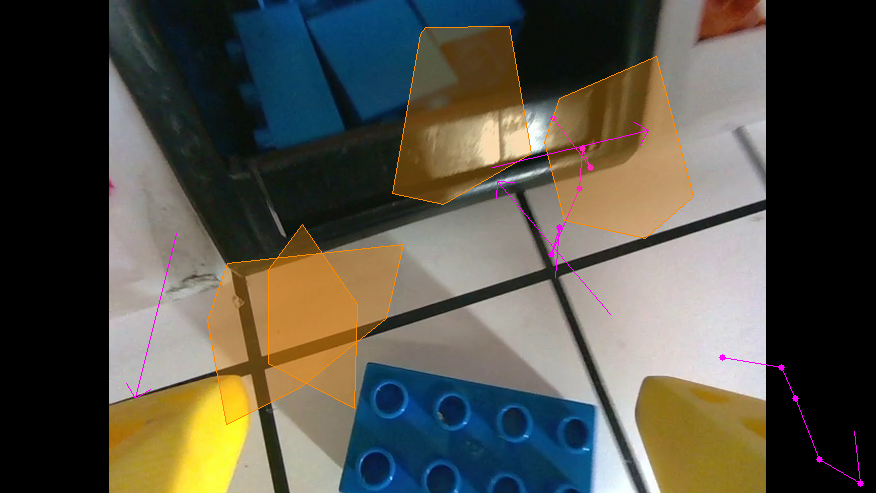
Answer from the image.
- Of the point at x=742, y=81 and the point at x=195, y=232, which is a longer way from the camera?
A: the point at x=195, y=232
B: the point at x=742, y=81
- B
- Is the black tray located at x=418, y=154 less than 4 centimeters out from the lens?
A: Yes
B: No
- B
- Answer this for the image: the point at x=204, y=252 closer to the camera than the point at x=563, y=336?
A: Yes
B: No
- A
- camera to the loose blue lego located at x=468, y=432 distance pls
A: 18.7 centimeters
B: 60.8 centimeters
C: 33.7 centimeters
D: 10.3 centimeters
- D
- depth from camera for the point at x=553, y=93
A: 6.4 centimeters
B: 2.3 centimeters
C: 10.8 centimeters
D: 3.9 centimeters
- C
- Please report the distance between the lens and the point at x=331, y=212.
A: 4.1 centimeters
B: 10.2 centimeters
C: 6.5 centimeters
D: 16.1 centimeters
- B
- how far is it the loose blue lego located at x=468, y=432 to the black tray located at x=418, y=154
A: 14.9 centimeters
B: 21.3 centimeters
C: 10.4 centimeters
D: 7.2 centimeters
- D
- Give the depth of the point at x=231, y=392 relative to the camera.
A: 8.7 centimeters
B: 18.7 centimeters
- A
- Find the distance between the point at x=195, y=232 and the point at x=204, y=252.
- 0.5 centimeters
